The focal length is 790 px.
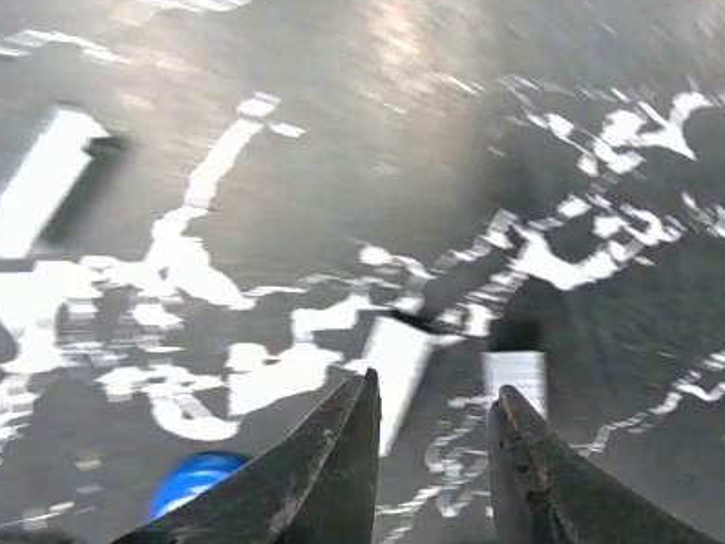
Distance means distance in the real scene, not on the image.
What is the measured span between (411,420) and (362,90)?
80mm

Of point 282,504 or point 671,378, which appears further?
point 671,378

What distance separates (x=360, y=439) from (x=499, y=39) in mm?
92

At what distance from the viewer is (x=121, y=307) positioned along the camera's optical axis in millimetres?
208

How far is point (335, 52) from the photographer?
0.582 ft

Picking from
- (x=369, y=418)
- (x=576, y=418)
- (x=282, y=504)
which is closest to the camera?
(x=282, y=504)

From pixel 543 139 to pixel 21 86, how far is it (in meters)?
0.125

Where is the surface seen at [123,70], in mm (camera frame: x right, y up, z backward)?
(-55, 47, -191)

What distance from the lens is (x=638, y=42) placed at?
0.161 m

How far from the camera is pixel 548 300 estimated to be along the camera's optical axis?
0.179 metres

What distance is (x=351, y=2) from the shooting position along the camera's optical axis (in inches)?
6.85

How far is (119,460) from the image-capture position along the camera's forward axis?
220mm

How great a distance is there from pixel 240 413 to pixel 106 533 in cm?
5.9

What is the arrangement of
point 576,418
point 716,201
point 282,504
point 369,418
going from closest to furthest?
point 282,504 → point 369,418 → point 716,201 → point 576,418

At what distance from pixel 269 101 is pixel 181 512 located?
115 millimetres

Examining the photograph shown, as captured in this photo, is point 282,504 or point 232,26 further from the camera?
point 232,26

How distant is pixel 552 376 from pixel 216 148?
0.314 feet

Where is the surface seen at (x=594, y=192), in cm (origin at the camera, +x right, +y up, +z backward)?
(5.1, 1.7, -17.1)

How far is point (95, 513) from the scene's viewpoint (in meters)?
0.227

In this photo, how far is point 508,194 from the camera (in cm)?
17.6

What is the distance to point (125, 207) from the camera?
0.657 feet

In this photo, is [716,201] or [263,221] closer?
[716,201]

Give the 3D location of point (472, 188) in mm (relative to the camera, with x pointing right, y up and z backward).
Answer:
(25, 19, -177)
